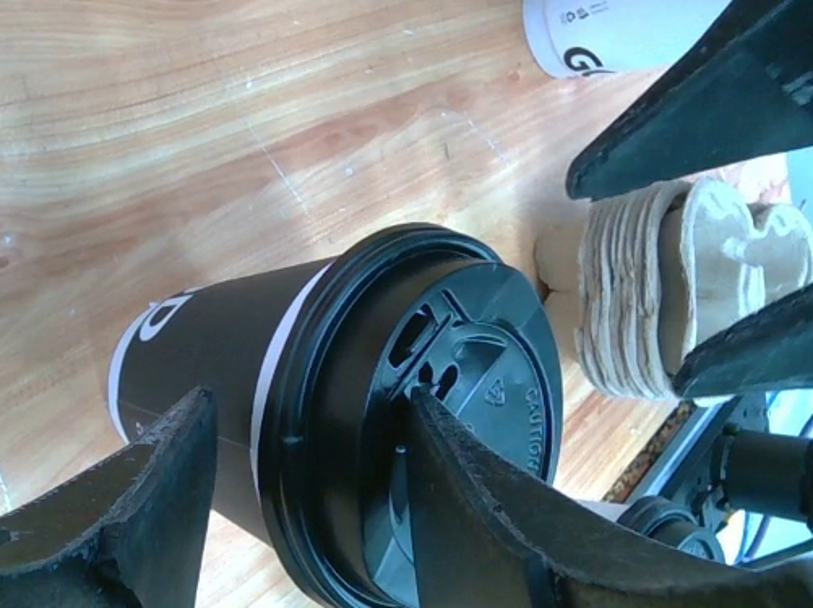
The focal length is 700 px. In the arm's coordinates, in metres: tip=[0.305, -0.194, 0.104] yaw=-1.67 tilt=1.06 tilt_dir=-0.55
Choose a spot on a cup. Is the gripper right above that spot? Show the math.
Cup: at (310, 341)
Going straight down, the gripper lands at: (309, 404)
Error right in the image ≈ -0.008 m
Error up in the image ≈ 0.014 m
Image right, in the arm's axes = (cos(yaw), sin(yaw)) = (cos(-1.67), sin(-1.67)) = (-0.099, -0.995)
Image up, in the arm's axes = (-sin(yaw), cos(yaw)) = (0.995, -0.099)
Move = error right × image right + error up × image up = -0.008 × (-0.099, -0.995) + 0.014 × (0.995, -0.099) = (0.015, 0.007) m
Goal = tip + move = (0.305, -0.194) + (0.015, 0.007) = (0.320, -0.187) m
Length of the move = √(0.015² + 0.007²) = 0.017 m
Lined up (within 0.02 m)? 0.017 < 0.02, so yes
